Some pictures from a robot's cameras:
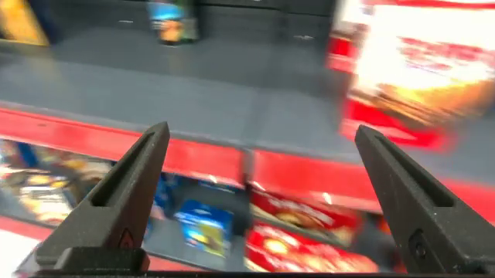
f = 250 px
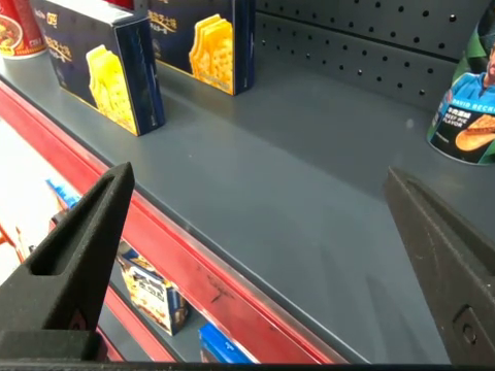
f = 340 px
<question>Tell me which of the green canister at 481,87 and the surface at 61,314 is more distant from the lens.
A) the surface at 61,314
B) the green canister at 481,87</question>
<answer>B)</answer>
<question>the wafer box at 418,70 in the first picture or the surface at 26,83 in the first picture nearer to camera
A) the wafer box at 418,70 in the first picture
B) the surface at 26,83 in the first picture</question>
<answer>A)</answer>
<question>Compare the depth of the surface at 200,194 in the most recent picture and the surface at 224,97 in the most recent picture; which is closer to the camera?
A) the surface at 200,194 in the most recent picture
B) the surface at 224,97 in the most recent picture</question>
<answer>A)</answer>
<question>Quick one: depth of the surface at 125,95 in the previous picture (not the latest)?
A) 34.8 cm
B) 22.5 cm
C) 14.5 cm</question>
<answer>A)</answer>
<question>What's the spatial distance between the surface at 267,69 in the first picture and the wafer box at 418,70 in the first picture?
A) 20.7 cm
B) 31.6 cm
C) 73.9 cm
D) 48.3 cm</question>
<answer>A)</answer>
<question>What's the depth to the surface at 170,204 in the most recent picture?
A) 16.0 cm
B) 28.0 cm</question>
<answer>B)</answer>
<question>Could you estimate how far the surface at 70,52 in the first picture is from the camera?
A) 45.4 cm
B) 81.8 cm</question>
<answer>A)</answer>
